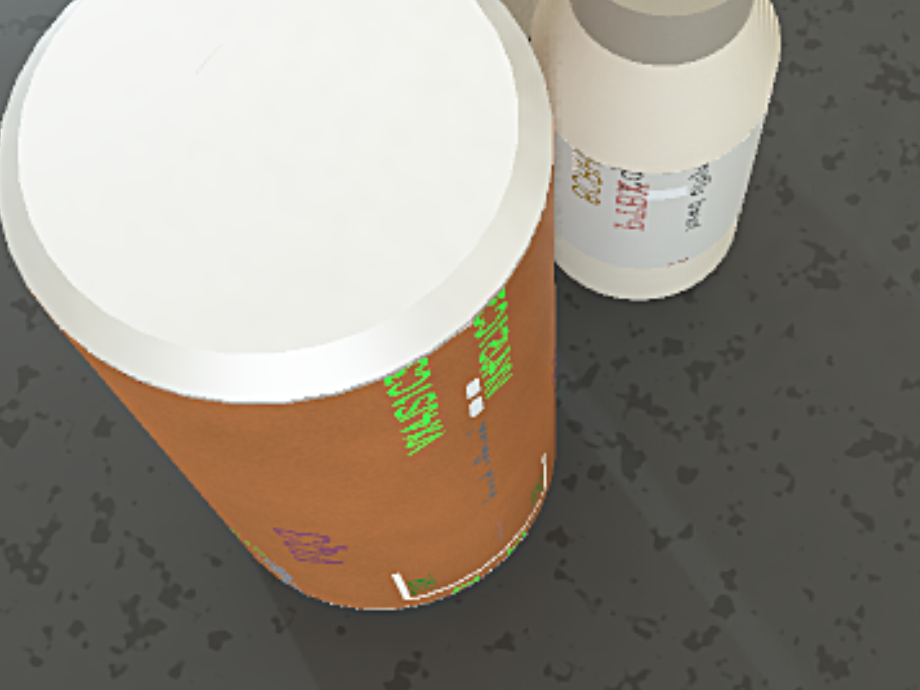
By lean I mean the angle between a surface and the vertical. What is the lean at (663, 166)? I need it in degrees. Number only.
1
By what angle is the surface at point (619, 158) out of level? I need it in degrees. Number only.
89
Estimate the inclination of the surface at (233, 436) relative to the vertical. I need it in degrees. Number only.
0
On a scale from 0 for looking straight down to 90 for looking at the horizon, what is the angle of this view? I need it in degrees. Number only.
23
